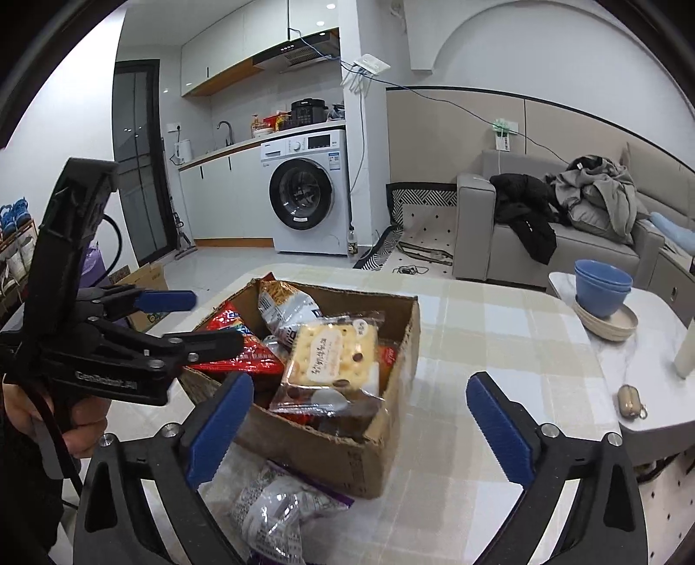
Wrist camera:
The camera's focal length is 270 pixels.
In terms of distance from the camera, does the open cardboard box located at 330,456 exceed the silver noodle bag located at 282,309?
no

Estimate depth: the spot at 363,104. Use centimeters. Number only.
160.9

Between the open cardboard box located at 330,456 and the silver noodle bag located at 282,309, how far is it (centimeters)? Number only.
15.1

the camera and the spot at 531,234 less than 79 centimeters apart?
no

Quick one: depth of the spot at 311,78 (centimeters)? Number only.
225.2

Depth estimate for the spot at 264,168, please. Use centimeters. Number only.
214.0

